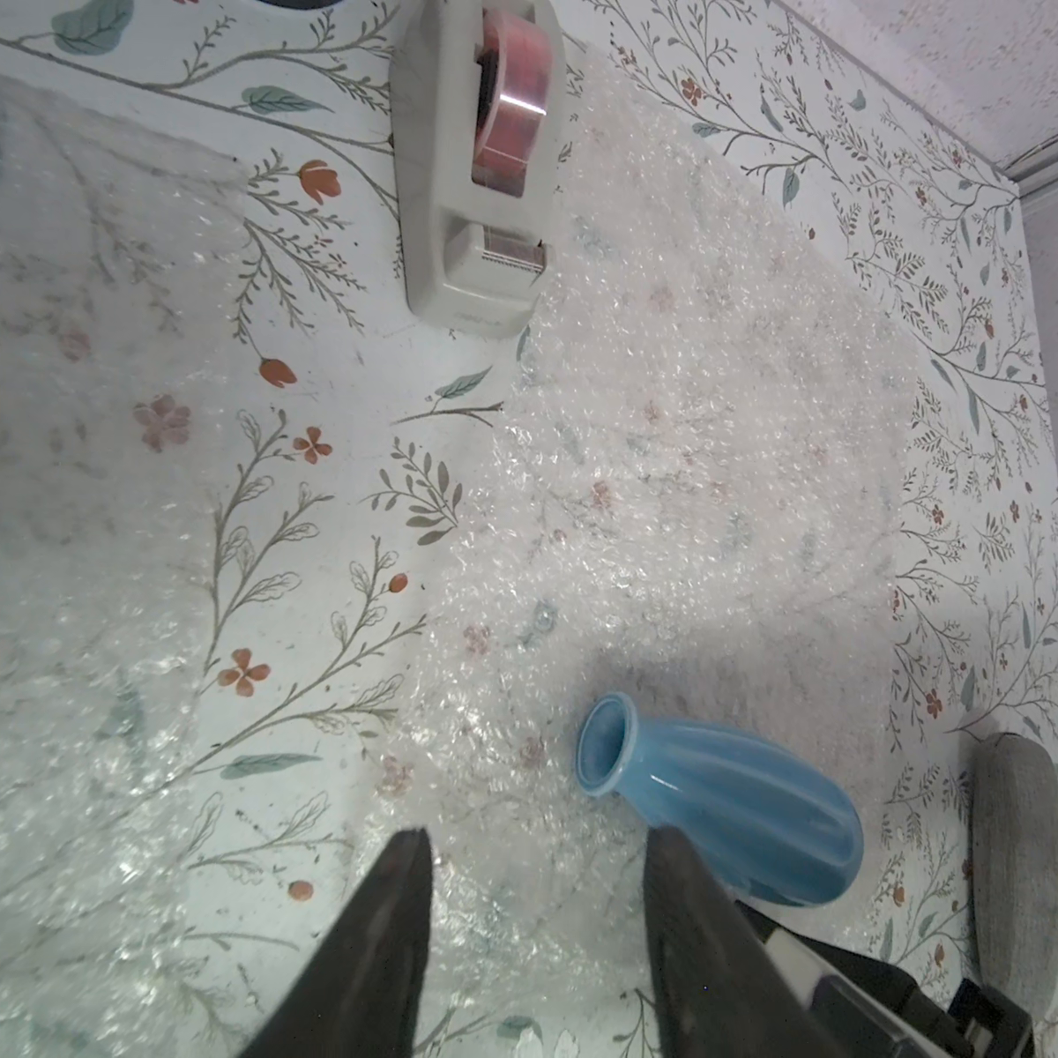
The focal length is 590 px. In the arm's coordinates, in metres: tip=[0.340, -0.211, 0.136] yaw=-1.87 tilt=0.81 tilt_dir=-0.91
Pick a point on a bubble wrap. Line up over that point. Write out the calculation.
Bubble wrap: at (708, 440)
Spot straight below the gripper: (362, 738)
Offset right in the picture: about 0.169 m
Offset up in the picture: about 0.124 m
Picture right, in the arm's axes = (cos(yaw), sin(yaw)) = (cos(-1.87), sin(-1.87)) = (-0.295, -0.956)
Picture up, in the arm's axes = (-sin(yaw), cos(yaw)) = (0.956, -0.295)
Move = offset right * picture right + offset up * picture up = 0.169 * (-0.295, -0.956) + 0.124 * (0.956, -0.295) = (0.069, -0.198) m
Goal = tip + move = (0.340, -0.211) + (0.069, -0.198) = (0.409, -0.409) m
Length of the move = sqrt(0.069^2 + (-0.198)^2) = 0.210 m
Lined up before the move (within 0.02 m)? 0.210 >= 0.02, so no
